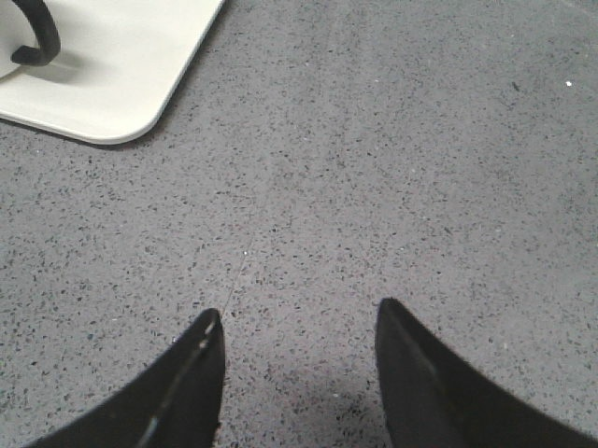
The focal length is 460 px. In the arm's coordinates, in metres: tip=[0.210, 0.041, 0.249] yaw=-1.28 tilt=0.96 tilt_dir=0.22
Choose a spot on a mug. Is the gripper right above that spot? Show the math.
Mug: at (30, 14)
Spot straight below the gripper: (280, 435)
Error right in the image ≈ -0.161 m
Error up in the image ≈ 0.226 m
Image right, in the arm's axes = (cos(yaw), sin(yaw)) = (cos(-1.28), sin(-1.28)) = (0.287, -0.958)
Image up, in the arm's axes = (-sin(yaw), cos(yaw)) = (0.958, 0.287)
Move = error right * image right + error up * image up = -0.161 * (0.287, -0.958) + 0.226 * (0.958, 0.287) = (0.170, 0.219) m
Goal = tip + move = (0.210, 0.041) + (0.170, 0.219) = (0.380, 0.260) m
Length of the move = sqrt(0.170^2 + 0.219^2) = 0.277 m
Lined up (within 0.02 m)? 0.277 >= 0.02, so no
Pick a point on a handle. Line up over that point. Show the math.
Handle: at (47, 49)
Spot straight below the gripper: (280, 435)
Error right in the image ≈ -0.159 m
Error up in the image ≈ 0.225 m
Image right, in the arm's axes = (cos(yaw), sin(yaw)) = (cos(-1.28), sin(-1.28)) = (0.287, -0.958)
Image up, in the arm's axes = (-sin(yaw), cos(yaw)) = (0.958, 0.287)
Move = error right * image right + error up * image up = -0.159 * (0.287, -0.958) + 0.225 * (0.958, 0.287) = (0.170, 0.217) m
Goal = tip + move = (0.210, 0.041) + (0.170, 0.217) = (0.380, 0.258) m
Length of the move = sqrt(0.170^2 + 0.217^2) = 0.276 m
Lined up before moving (within 0.02 m)? 0.276 >= 0.02, so no
